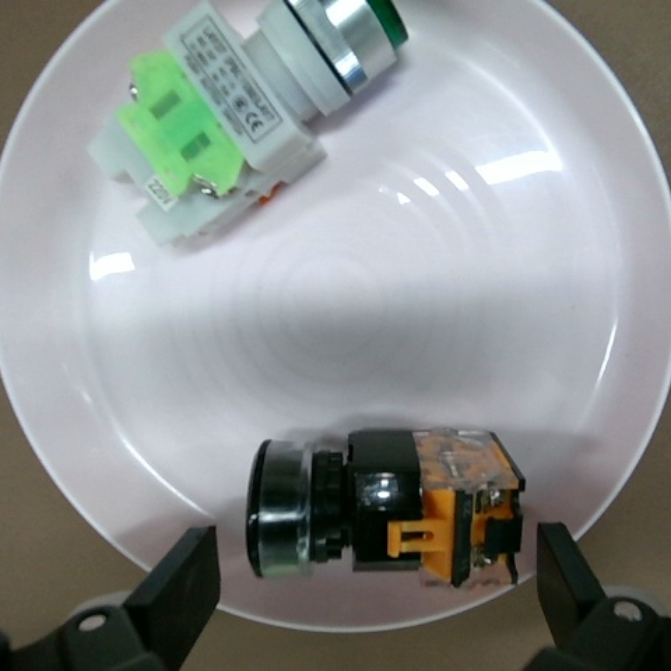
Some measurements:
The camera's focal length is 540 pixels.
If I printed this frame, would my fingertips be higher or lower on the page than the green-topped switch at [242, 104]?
lower

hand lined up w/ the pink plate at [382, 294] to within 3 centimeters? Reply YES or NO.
NO

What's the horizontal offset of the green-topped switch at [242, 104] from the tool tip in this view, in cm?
left: 2.9

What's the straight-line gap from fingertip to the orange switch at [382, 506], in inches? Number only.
1.4

